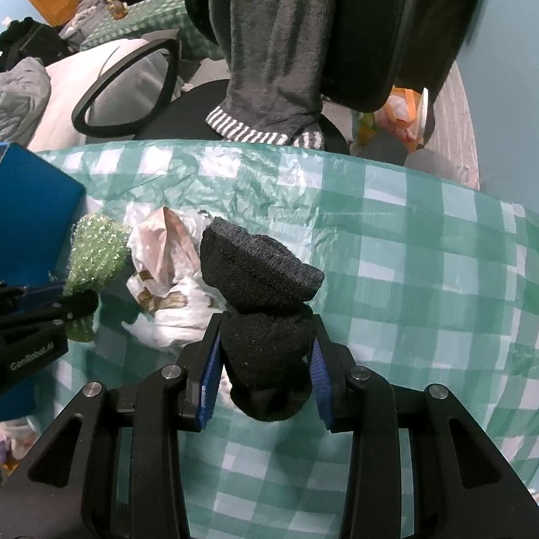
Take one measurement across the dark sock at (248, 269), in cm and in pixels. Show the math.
Physical span ≈ 4.5 cm
Edges: (202, 237), (298, 304)
Span in the image = sqrt((298 - 202)^2 + (304 - 237)^2) = 117 px
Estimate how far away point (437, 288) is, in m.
0.17
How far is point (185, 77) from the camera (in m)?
1.14
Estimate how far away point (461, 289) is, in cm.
16.5
